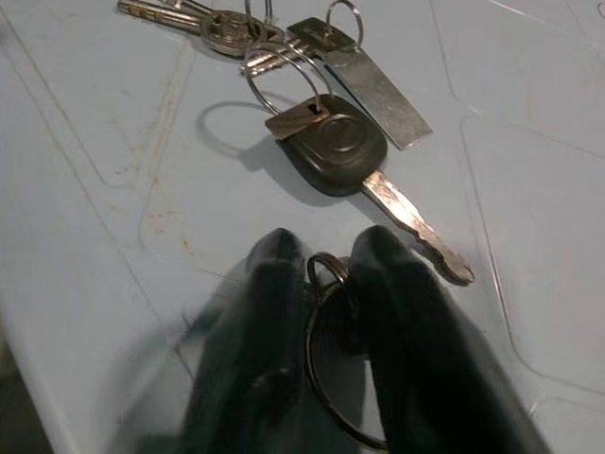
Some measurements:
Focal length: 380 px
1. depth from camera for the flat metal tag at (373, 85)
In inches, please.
5.9
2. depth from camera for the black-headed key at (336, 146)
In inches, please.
4.8
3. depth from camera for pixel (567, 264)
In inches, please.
5.2
